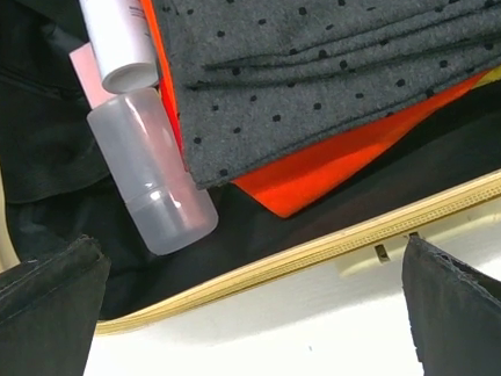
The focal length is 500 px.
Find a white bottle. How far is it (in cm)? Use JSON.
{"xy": [115, 20], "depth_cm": 33.4}
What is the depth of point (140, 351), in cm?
35.4
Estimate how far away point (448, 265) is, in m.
0.114
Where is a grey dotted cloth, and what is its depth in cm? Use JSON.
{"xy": [338, 7], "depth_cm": 25.0}
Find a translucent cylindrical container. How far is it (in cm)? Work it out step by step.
Pixel: (171, 208)
Opposite edges: (115, 95), (189, 244)
Size in the image = √((189 − 115)² + (244 − 95)²) = 166 px
Actual size ≈ 10.2 cm
Distance from the camera = focal length × actual size / size in the image = 500 × 10.2 / 166 = 30.7 cm
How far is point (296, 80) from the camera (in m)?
0.261
